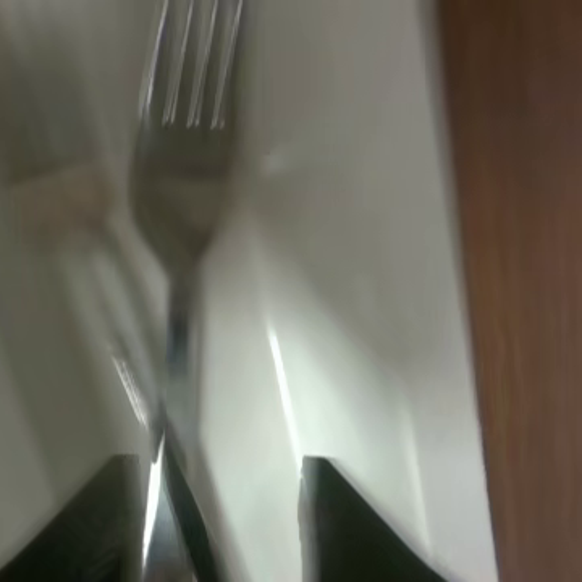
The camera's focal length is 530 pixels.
For the fingers to line up with the thin metal utensil, the hand should shift 7 millimeters left.
The thin metal utensil has a depth from the camera of 142 millimeters.
